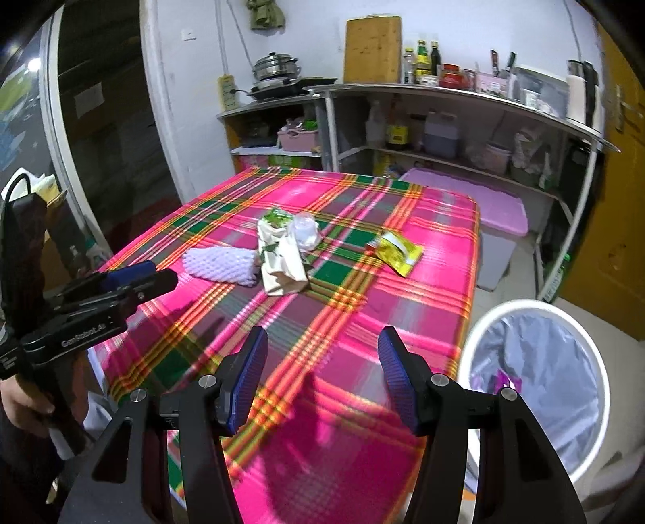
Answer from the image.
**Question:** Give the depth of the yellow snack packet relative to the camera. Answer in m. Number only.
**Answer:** 0.267

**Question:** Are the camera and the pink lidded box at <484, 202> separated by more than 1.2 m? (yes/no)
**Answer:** no

